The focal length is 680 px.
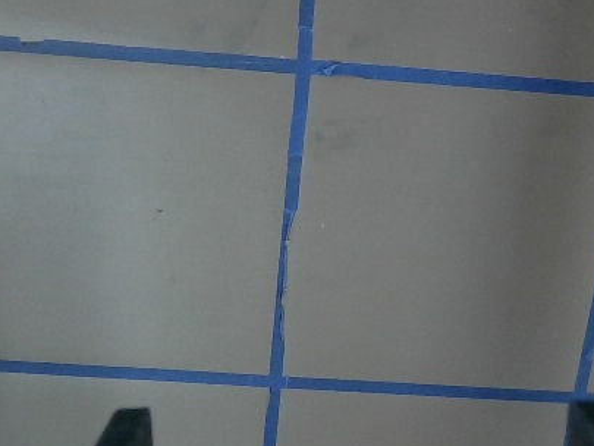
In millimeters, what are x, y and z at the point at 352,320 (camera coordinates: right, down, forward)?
(42, 73, 518)

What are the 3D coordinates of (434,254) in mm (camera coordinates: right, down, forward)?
(101, 23, 504)

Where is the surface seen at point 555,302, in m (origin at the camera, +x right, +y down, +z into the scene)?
(0.195, 0.060, 0.518)

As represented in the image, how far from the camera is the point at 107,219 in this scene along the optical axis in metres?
0.489

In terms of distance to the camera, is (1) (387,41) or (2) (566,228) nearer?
(1) (387,41)

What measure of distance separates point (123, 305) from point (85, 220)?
2.75 inches

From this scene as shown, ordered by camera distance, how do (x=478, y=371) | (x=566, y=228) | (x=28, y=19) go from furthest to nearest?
(x=478, y=371)
(x=566, y=228)
(x=28, y=19)

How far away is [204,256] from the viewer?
50.0 cm

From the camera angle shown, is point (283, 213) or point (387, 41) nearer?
point (387, 41)

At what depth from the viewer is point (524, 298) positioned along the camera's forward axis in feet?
1.694

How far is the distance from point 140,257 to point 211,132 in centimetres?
10.6

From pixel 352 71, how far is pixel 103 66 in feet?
0.554

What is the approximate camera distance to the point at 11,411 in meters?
0.535

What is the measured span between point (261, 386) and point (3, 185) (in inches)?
9.45

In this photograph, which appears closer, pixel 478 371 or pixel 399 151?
pixel 399 151

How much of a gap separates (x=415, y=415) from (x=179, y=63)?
323 millimetres

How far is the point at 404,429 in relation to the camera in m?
0.548

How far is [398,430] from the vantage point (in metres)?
0.548

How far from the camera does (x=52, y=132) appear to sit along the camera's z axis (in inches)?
18.47

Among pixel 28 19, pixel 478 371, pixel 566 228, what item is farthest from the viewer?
pixel 478 371

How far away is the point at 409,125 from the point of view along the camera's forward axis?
0.473 metres

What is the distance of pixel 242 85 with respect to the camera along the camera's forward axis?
462 millimetres
